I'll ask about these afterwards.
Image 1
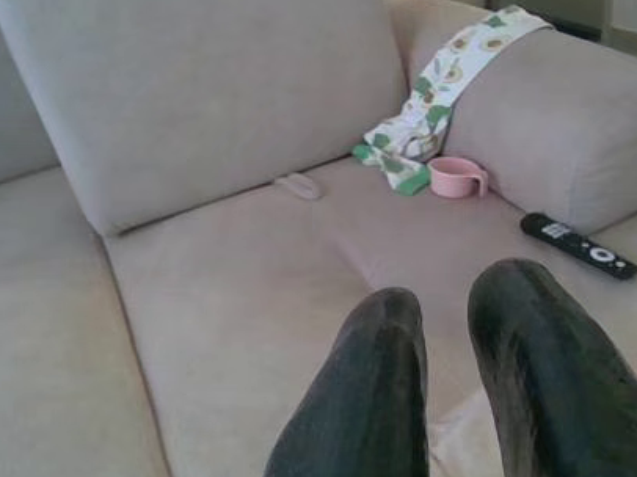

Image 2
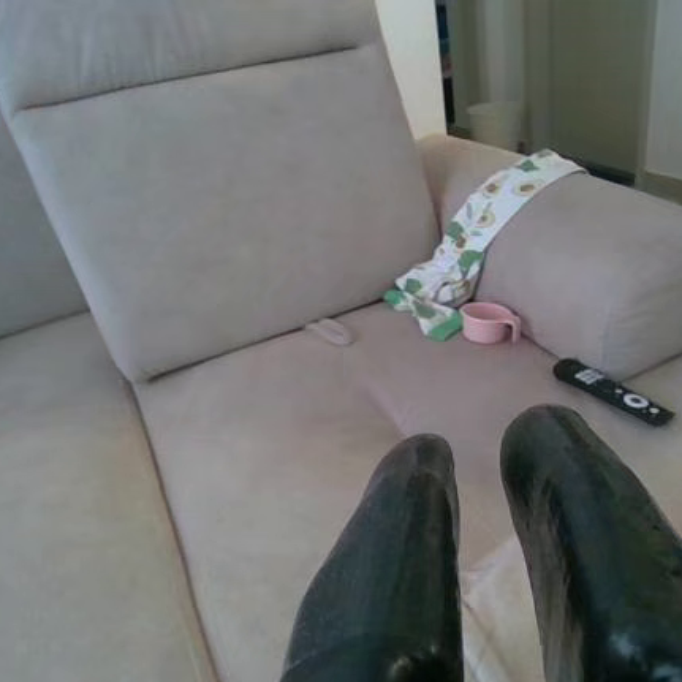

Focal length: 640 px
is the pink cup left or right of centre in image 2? right
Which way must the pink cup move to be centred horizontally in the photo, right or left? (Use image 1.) left
